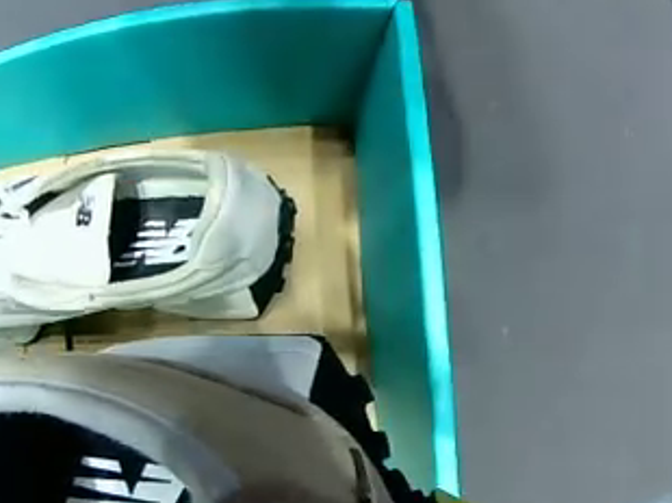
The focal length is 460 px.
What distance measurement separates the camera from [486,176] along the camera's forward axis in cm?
32.3

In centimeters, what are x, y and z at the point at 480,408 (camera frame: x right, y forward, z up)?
(10.1, 30.1, -11.1)

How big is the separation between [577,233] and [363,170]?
0.180m

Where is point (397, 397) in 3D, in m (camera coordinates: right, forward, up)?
(0.030, 0.218, -0.072)

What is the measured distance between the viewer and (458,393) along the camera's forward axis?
301 mm

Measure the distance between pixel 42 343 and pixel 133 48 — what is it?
0.690 ft

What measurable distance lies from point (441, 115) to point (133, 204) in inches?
8.65

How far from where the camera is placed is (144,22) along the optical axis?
6.77 inches

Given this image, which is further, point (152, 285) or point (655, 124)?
point (655, 124)

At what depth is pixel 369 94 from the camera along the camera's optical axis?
0.808 ft

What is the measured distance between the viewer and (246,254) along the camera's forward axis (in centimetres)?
20.2

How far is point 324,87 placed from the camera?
0.840 ft

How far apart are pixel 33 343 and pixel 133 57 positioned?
0.209 metres

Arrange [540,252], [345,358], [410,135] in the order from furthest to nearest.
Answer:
[540,252], [345,358], [410,135]

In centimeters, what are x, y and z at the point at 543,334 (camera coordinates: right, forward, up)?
(15.3, 31.2, -6.0)

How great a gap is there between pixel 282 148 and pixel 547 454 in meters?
0.298

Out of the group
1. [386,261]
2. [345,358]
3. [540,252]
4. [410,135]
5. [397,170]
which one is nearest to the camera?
[410,135]

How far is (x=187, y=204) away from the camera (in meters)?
0.254

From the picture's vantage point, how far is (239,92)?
9.92 inches

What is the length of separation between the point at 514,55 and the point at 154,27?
0.933 ft

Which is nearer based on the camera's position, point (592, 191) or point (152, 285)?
point (152, 285)

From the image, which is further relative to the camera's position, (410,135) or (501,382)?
(501,382)

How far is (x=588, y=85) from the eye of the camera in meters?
0.343
